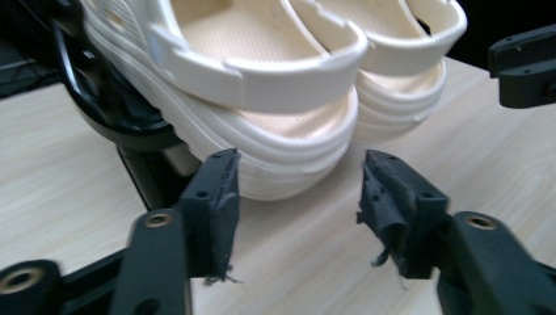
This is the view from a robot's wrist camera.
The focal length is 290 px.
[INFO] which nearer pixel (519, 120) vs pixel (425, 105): pixel (425, 105)
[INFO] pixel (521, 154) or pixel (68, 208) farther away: pixel (521, 154)
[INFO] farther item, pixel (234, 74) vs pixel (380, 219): pixel (234, 74)
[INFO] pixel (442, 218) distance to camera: 0.074 metres
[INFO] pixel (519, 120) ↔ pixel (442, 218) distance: 0.398 metres
